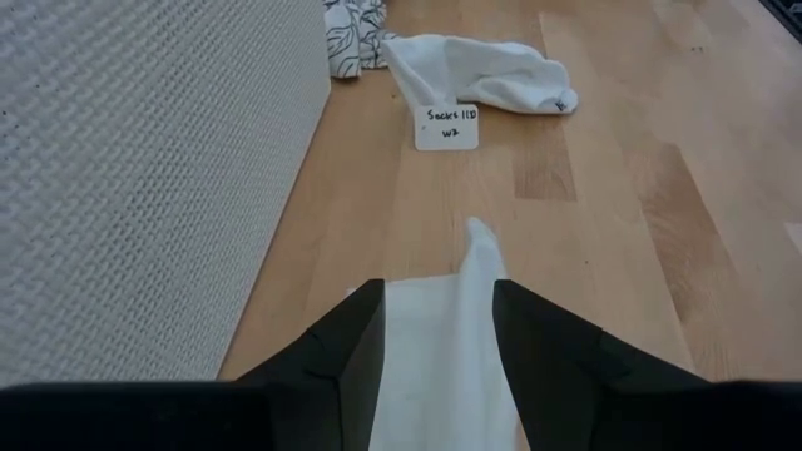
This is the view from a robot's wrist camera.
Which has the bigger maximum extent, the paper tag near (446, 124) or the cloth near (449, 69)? The cloth.
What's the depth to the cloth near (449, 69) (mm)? ~322 millimetres.
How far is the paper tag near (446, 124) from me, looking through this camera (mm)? ~314 millimetres.
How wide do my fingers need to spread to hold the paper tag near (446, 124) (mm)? ~33 millimetres.
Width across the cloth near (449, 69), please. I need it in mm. ~45 millimetres.
